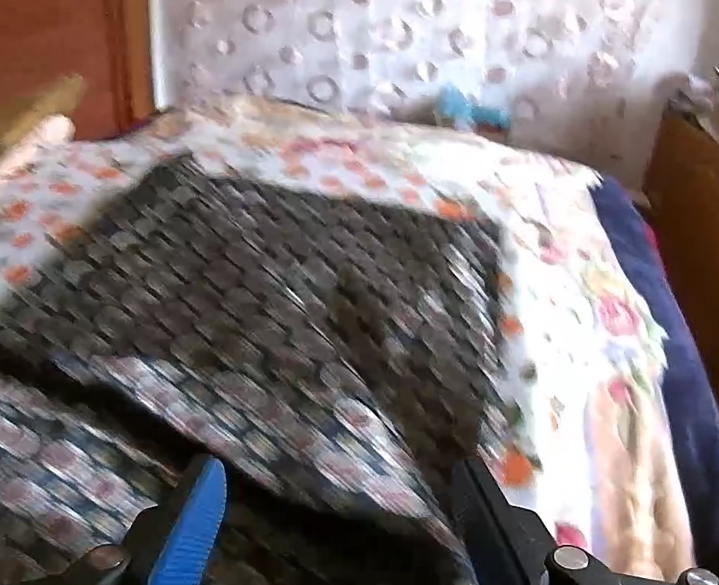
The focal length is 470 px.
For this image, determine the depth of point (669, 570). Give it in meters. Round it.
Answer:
about 0.4 m
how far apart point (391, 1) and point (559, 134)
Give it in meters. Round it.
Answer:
about 0.9 m
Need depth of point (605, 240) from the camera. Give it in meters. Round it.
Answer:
about 1.1 m
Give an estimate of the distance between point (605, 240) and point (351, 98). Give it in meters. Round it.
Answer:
about 1.4 m
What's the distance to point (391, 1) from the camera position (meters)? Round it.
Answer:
about 1.8 m
